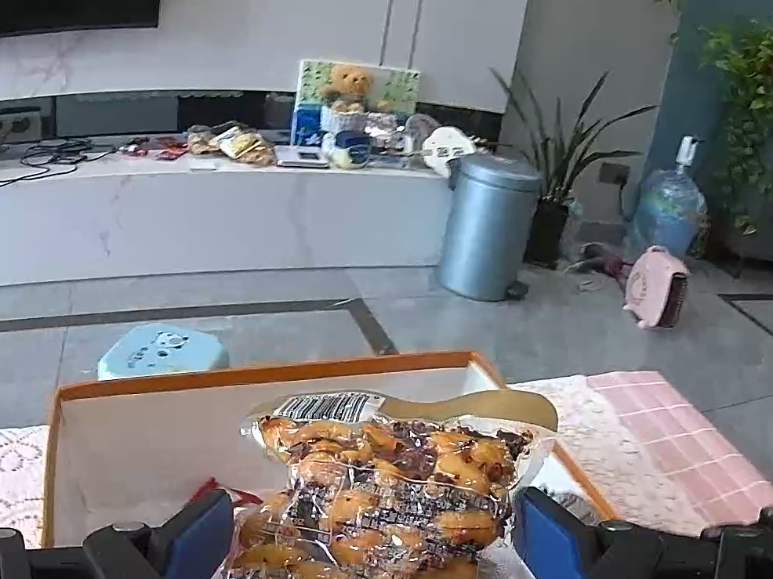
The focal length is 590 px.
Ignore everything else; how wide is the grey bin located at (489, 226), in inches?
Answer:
9.4 inches.
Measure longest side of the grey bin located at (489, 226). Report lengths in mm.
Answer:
427 millimeters.
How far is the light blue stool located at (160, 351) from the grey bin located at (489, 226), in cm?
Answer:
96.4 centimeters.
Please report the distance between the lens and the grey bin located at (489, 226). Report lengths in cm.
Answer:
156.0 centimeters.
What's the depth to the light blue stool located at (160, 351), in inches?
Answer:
39.0 inches.
